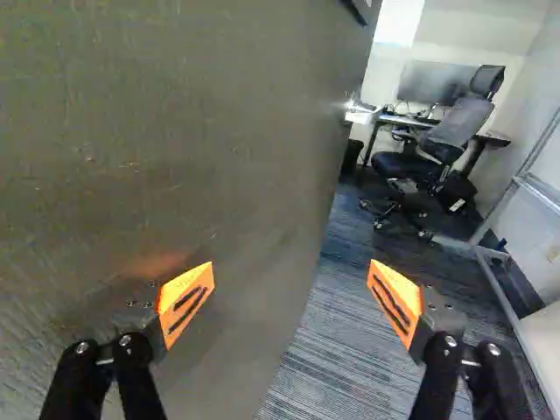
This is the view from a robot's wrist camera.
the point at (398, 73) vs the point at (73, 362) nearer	The point at (73, 362).
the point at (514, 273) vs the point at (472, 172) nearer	The point at (514, 273).
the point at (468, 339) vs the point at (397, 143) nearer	The point at (468, 339).
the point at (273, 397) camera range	80 cm.
